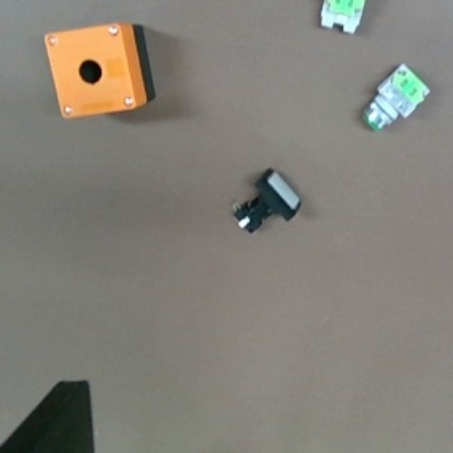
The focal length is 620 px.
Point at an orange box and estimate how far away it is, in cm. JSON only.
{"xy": [97, 61], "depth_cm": 55.4}
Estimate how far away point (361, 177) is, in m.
0.634
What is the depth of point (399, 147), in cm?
62.6
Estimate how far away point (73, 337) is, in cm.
68.9
